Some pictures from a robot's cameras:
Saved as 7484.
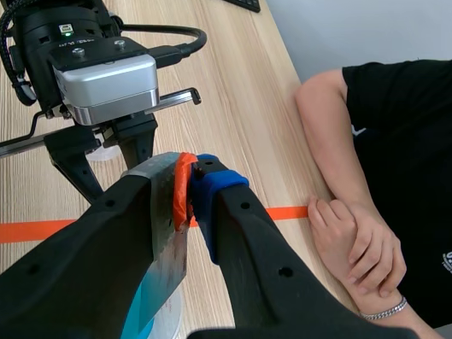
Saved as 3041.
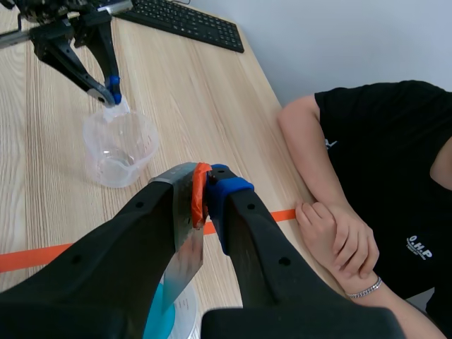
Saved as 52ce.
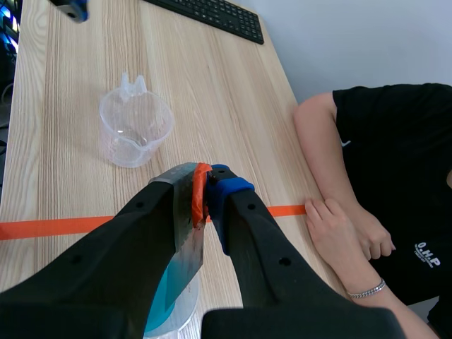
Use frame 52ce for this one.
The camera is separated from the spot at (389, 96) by 22 inches.
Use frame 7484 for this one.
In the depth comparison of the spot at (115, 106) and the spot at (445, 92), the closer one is the spot at (115, 106).
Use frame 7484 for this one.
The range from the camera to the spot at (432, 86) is 22 inches.
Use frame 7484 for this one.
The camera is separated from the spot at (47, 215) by 14 inches.
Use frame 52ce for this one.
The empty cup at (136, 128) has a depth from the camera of 18 inches.
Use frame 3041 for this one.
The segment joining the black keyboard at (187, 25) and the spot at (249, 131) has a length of 13 inches.
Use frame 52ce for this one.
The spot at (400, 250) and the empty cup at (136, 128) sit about 23 inches from each other.
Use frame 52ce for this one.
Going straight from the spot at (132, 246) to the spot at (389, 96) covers 25 inches.
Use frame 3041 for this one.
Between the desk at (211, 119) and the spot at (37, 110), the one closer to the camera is the spot at (37, 110).
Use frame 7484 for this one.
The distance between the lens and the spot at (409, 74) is 23 inches.
